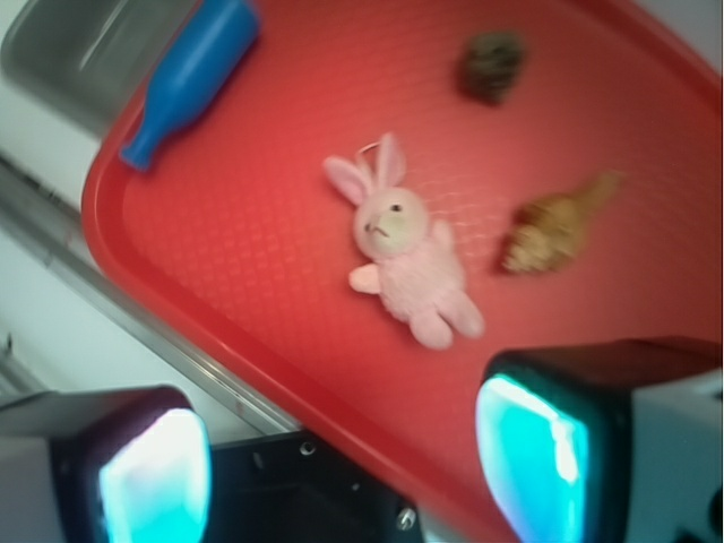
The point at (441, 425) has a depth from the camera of 7.6 in.
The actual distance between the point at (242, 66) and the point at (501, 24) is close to 5.7 in.
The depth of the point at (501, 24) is 7.7 in.
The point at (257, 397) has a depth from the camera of 7.8 in.
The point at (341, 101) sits 7.9 in from the camera.
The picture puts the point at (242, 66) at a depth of 8.1 in.
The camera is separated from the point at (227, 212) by 8.0 in.
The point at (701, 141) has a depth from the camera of 7.3 in.
